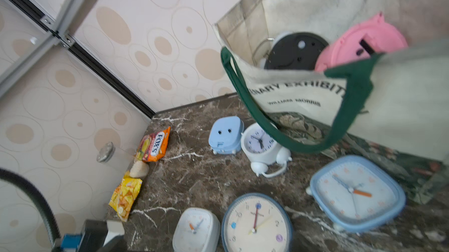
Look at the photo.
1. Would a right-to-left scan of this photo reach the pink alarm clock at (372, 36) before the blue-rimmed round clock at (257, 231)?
yes
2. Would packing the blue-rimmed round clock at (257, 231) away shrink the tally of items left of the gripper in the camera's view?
no
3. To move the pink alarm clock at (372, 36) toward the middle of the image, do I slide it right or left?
left
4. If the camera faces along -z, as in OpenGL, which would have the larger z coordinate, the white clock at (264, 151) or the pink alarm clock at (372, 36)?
the pink alarm clock
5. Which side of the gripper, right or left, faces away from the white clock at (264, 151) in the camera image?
left
